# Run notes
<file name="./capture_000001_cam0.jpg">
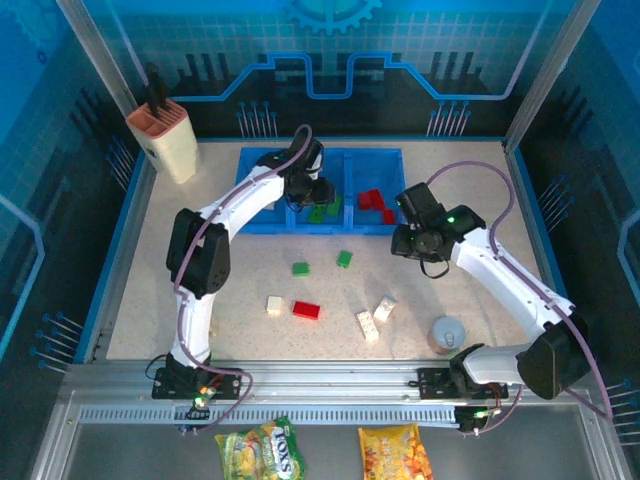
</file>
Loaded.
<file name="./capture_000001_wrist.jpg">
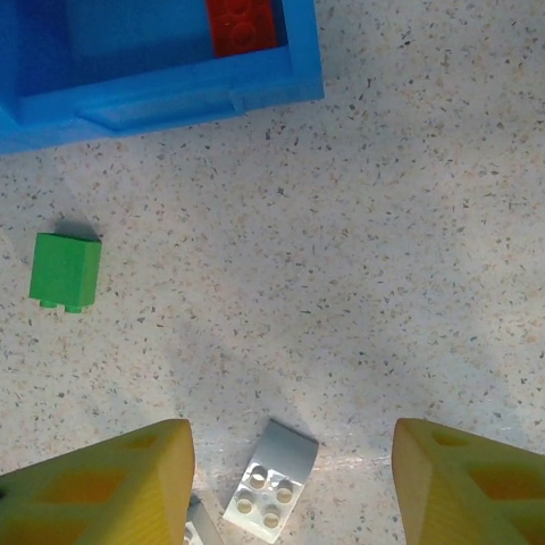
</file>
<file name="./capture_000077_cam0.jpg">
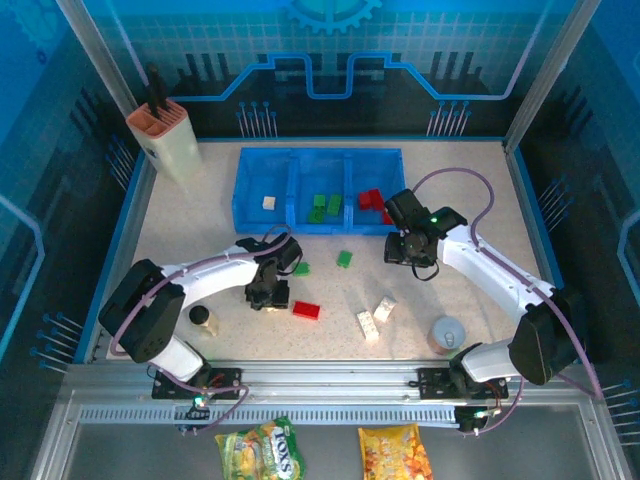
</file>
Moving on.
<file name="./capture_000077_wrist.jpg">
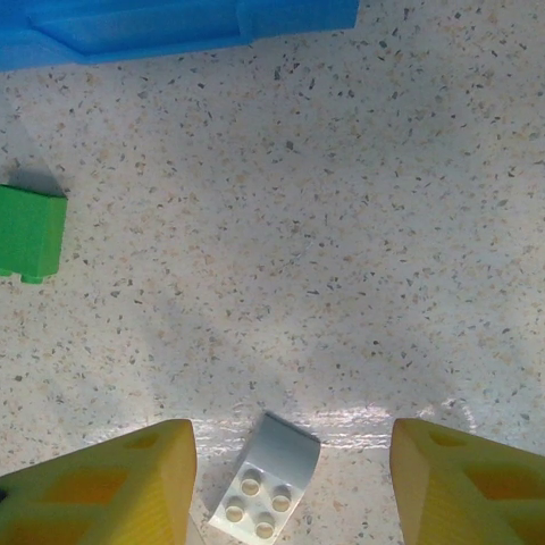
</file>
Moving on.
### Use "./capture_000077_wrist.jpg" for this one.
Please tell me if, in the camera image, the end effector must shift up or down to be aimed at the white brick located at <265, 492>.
down

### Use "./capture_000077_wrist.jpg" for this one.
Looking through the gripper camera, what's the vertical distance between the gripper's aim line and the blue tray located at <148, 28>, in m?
0.082 up

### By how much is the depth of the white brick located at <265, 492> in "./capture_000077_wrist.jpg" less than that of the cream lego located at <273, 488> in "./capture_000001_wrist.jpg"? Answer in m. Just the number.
0.031

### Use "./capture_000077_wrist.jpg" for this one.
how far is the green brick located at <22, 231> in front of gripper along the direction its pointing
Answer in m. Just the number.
0.121

